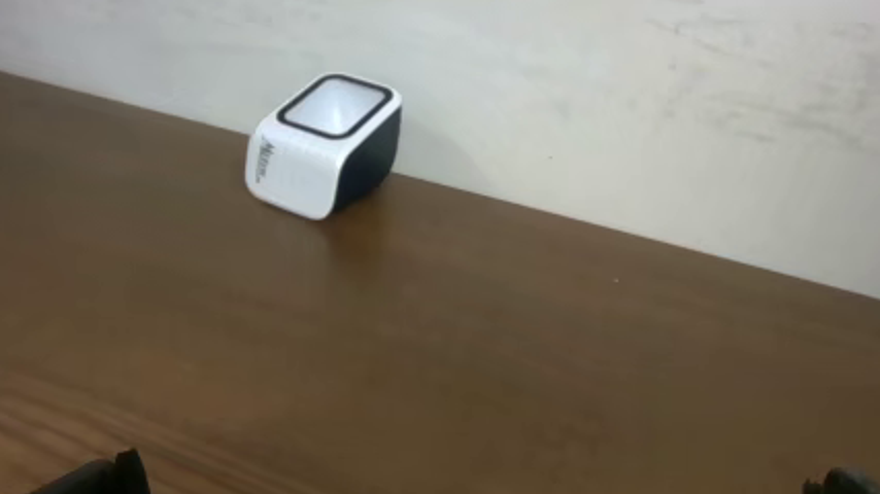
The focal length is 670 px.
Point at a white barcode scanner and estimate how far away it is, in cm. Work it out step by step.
Pixel: (320, 155)
Edges: (260, 197), (397, 95)
Apparent span = √((397 − 260)² + (197 − 95)²) = 171 px
Real span ≈ 14.6 cm
Distance = focal length × real span ÷ apparent span = 670 × 14.6 ÷ 171 = 57.2 cm
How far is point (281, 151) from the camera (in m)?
0.536
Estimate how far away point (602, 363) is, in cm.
43.9
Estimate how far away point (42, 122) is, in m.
0.636
